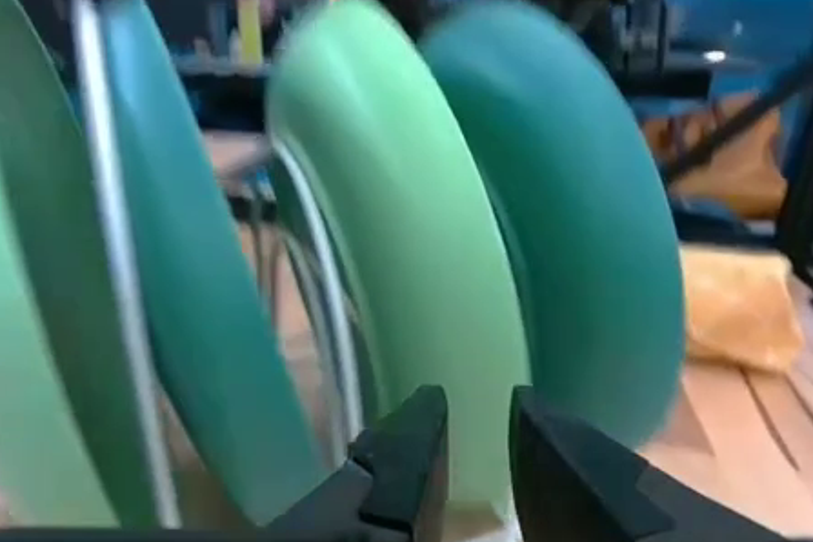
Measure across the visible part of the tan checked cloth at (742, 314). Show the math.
Real span: about 8.5 cm
Edges: (742, 253), (742, 364)
Span in pixels = 364 - 253 = 111 px
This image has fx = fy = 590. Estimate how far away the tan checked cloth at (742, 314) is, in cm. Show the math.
Depth = focal length * real span / span in pixels = 590 * 8.5 / 111 = 45.2 cm
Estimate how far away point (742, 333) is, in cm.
45.9
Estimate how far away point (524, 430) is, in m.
0.090
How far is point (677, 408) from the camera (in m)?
0.395
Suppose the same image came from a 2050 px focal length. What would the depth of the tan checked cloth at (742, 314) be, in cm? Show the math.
Depth = focal length * real span / span in pixels = 2050 * 8.5 / 111 = 157.0 cm
